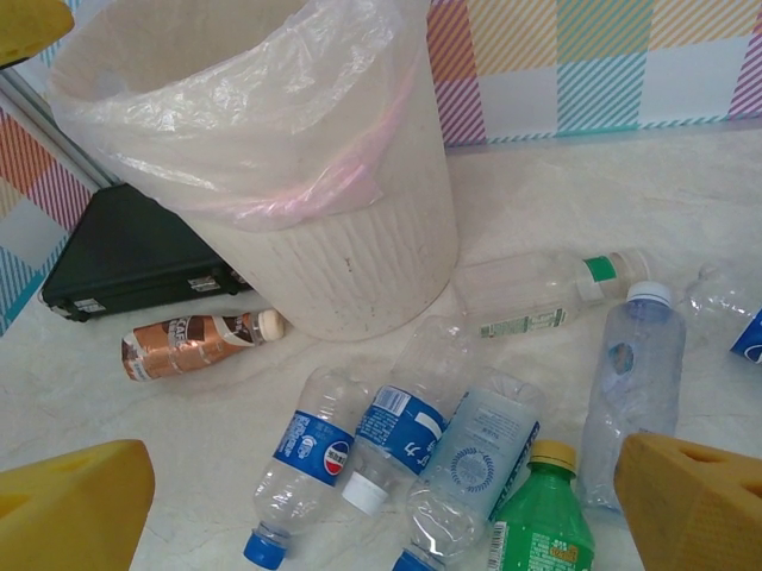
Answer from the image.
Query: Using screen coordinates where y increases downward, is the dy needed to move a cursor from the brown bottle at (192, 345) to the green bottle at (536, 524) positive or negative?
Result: positive
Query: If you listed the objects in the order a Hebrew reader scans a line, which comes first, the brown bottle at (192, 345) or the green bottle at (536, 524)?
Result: the green bottle
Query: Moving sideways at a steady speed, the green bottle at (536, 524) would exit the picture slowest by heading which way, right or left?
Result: left
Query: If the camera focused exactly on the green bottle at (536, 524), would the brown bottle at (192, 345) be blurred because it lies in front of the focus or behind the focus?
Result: behind the focus
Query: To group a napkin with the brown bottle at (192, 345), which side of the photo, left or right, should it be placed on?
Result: left
